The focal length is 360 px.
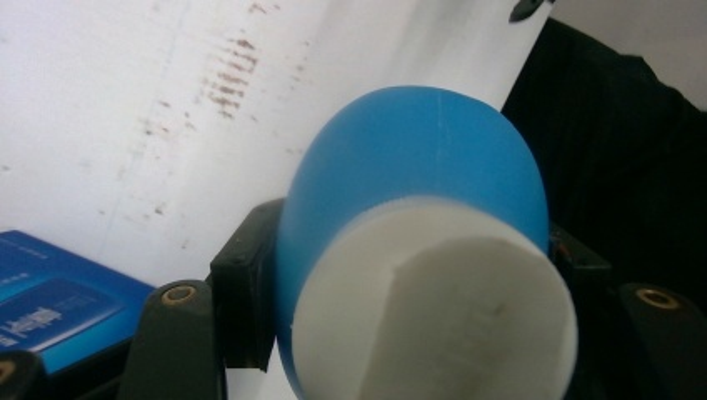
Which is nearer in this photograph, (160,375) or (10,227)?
(160,375)

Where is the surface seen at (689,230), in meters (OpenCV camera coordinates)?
(0.331, 0.030, 0.354)

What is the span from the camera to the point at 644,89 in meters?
0.410

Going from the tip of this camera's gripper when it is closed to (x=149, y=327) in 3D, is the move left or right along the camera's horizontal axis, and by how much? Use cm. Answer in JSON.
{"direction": "left", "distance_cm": 4.4}

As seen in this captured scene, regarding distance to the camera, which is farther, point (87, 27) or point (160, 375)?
point (87, 27)

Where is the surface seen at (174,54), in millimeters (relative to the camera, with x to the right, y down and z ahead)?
(-168, -137, 336)

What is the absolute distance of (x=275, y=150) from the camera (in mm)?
345

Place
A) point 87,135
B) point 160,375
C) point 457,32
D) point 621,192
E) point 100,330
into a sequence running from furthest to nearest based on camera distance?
1. point 621,192
2. point 87,135
3. point 457,32
4. point 100,330
5. point 160,375

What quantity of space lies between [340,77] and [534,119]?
245 millimetres

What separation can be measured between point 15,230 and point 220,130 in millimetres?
234

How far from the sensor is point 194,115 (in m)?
0.343

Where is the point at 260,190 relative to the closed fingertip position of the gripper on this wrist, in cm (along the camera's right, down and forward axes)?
(-10.0, -1.7, 23.8)

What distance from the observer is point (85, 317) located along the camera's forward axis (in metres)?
0.285

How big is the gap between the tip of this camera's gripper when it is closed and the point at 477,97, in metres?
0.265

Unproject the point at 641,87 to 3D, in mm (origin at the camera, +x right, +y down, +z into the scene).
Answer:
(328, -129, 410)

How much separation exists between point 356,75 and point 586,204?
0.296 metres

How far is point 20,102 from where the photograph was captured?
0.346m

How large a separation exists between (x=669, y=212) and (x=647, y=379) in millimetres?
425

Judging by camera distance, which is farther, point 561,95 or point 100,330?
point 561,95

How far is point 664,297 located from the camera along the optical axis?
67 mm

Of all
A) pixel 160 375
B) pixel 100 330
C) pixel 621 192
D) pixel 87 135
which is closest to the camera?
pixel 160 375

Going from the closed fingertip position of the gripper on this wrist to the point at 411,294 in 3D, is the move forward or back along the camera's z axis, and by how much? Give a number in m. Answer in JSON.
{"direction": "back", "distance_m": 0.061}

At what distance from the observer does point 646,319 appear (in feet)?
0.199

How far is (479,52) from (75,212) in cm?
42.0

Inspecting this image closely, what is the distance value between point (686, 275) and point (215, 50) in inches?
19.56

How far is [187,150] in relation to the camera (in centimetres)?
34.7

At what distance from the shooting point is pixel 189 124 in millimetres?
344
